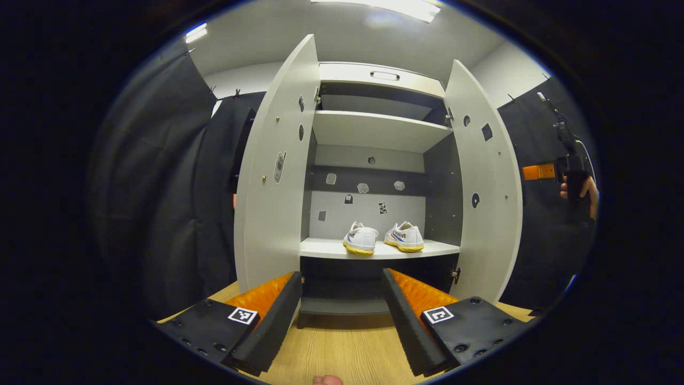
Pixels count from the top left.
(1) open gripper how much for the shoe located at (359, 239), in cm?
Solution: Just about 7.4 centimetres.
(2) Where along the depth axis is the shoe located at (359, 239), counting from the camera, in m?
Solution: The shoe located at (359, 239) sits about 0.384 metres away.
